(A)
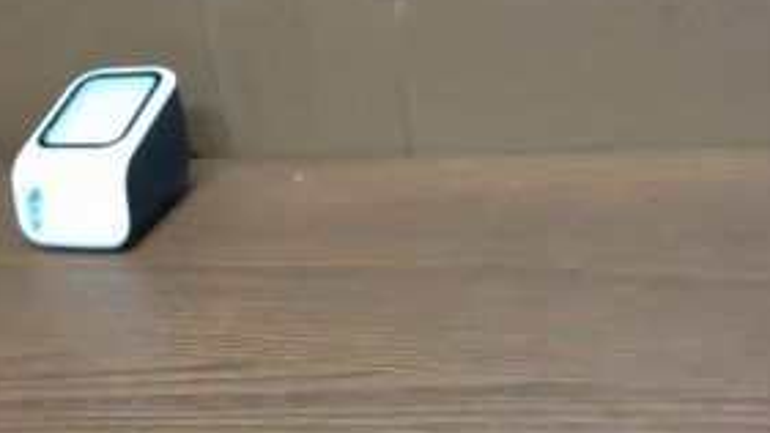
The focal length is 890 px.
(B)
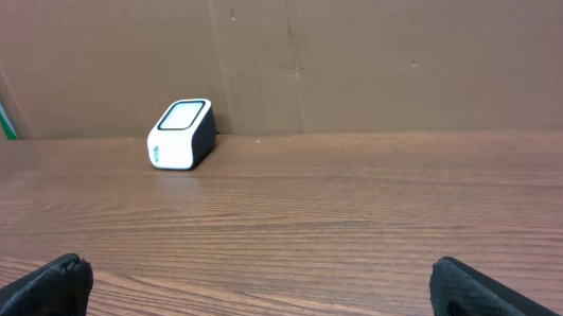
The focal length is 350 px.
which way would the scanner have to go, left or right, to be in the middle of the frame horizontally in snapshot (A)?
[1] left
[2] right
2
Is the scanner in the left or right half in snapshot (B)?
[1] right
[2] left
2
